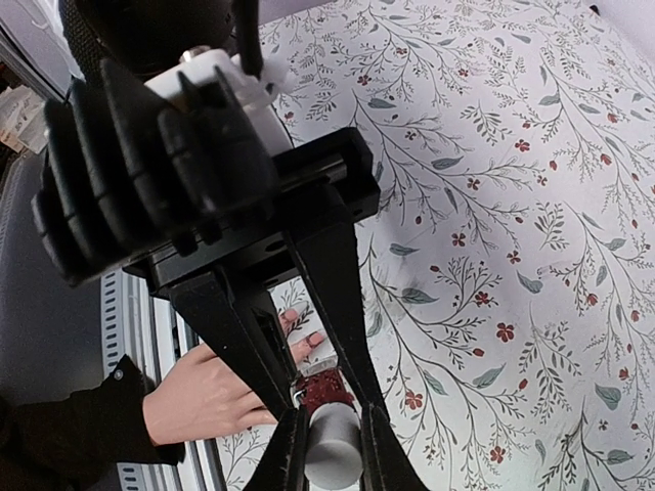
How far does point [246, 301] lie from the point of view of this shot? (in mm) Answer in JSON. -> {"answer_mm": 117}
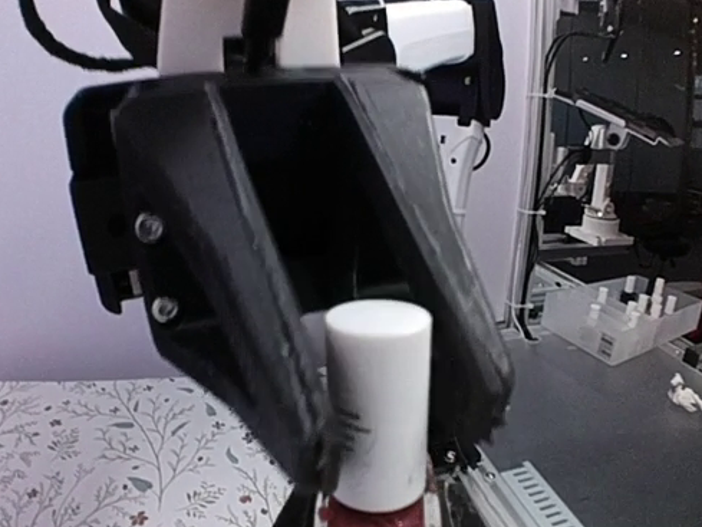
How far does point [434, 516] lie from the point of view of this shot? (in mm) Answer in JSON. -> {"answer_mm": 73}
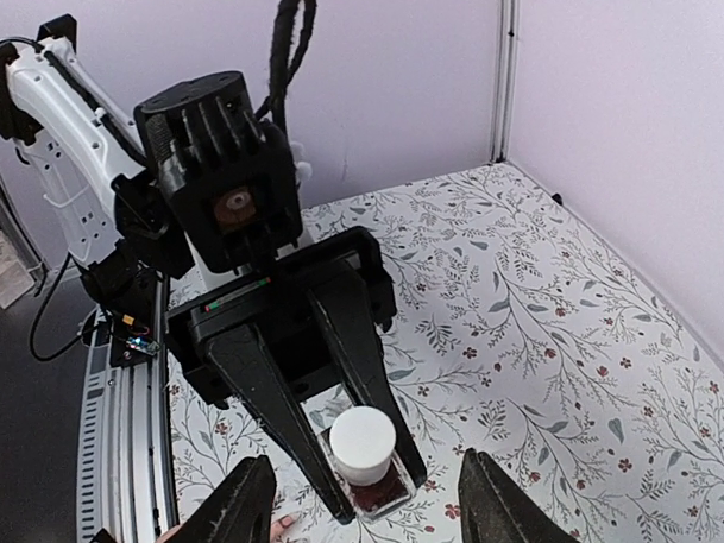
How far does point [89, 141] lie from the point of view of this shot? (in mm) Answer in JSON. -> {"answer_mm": 251}
